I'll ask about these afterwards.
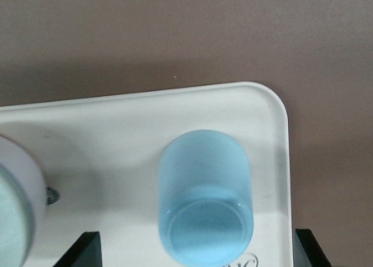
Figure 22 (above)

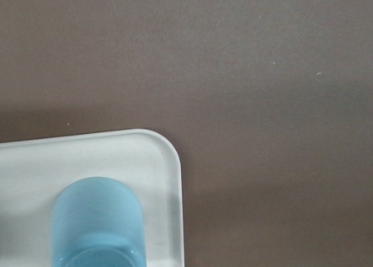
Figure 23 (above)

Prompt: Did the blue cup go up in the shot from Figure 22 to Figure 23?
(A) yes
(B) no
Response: B

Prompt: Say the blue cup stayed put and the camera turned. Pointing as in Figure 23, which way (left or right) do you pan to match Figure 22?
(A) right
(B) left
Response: B

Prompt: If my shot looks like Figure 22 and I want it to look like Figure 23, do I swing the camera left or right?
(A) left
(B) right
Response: B

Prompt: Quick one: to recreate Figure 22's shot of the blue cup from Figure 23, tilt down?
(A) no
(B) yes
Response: B

